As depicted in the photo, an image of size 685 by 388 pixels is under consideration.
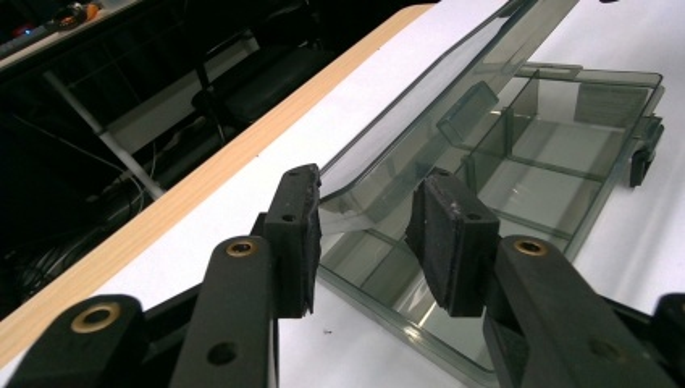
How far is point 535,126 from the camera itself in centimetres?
25.2

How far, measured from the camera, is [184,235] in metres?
0.297

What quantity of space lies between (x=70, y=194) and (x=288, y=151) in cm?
145.8

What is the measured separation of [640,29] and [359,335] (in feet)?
1.127

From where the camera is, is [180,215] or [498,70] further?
[180,215]

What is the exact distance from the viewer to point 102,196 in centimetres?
169.3

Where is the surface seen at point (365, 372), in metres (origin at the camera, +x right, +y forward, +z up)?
(0.012, 0.173, -0.088)

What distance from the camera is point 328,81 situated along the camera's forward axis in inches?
18.45

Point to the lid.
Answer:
(420, 104)

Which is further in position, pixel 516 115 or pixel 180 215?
pixel 180 215

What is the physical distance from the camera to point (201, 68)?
2.839ft

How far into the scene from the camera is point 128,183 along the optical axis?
1697 millimetres

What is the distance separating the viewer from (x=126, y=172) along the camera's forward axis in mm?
1653

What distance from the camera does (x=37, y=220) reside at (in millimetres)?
1366

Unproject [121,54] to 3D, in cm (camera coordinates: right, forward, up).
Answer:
(-90.3, 142.6, 57.4)

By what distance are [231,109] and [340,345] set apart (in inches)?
37.02

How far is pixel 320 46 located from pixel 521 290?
1244mm

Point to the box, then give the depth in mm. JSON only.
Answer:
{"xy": [517, 186], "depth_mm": 221}

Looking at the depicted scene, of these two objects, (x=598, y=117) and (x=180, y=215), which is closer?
(x=598, y=117)
